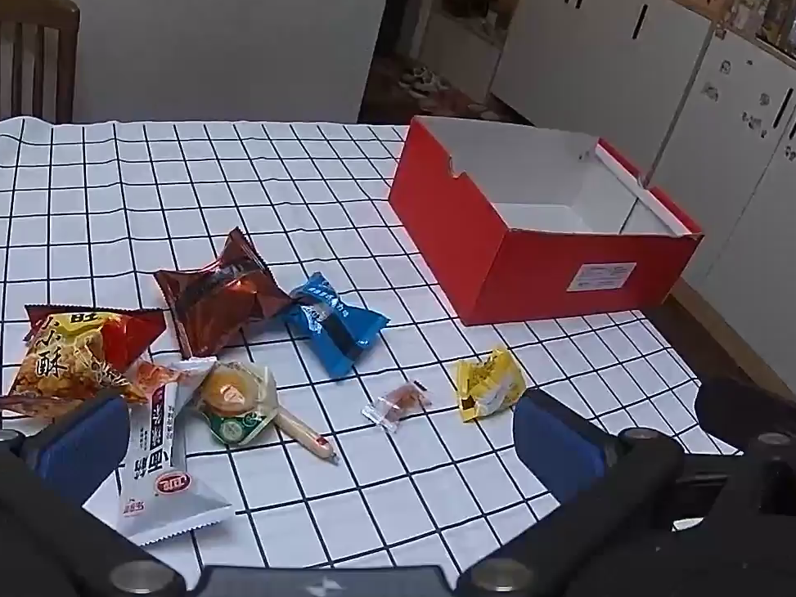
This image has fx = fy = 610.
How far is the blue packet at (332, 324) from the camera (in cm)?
46.6
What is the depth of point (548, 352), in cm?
51.9
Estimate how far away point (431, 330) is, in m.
0.52
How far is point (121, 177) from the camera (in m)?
0.61
